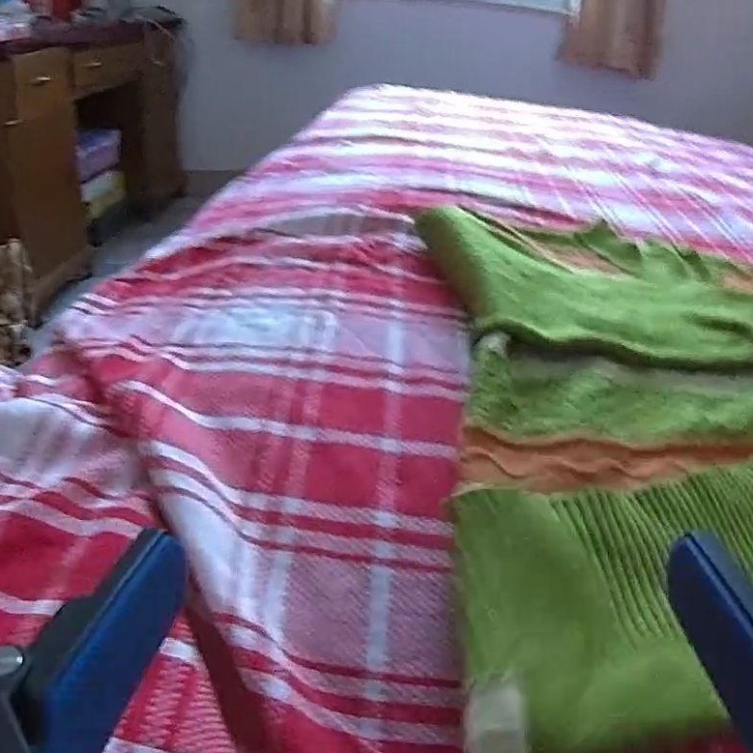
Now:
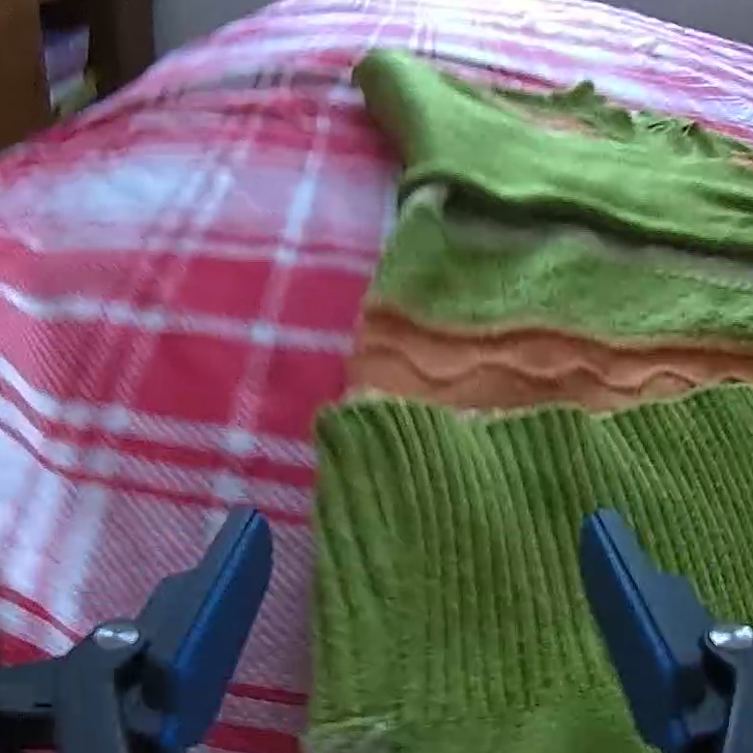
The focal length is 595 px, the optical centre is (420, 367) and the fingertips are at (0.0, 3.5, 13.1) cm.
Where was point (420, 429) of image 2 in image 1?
[510, 506]
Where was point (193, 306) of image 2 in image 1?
[332, 423]
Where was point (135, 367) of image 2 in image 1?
[298, 468]
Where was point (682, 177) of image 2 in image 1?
[681, 307]
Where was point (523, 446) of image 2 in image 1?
[576, 514]
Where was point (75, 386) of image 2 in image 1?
[254, 481]
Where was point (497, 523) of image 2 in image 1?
[566, 561]
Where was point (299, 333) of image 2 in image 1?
[415, 444]
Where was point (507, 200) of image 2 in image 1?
[551, 341]
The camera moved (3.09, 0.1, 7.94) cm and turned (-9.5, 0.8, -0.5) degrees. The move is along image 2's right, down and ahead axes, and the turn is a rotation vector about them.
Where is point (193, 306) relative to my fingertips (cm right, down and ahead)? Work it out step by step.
Same point in image 1: (332, 423)
Lens distortion: too large to triangulate
Depth ≈ 18.1 cm
Right of the camera ≈ -7.3 cm
Down from the camera ≈ -1.9 cm
From the fingertips = (right, down, depth) - fingertips = (-7.3, -1.9, 18.1) - (0.0, 3.5, 13.1) = (-7.3, -5.4, 5.0) cm
Between the fingers? no
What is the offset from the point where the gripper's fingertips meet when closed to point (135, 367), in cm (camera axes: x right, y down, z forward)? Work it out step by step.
Same point in image 1: (298, 468)
Lens distortion: too large to triangulate
Depth ≈ 16.1 cm
Right of the camera ≈ -8.4 cm
Down from the camera ≈ 0.0 cm
From the fingertips = (right, down, depth) - fingertips = (-8.4, 0.0, 16.1) - (0.0, 3.5, 13.1) = (-8.4, -3.5, 3.0) cm
Between the fingers? no
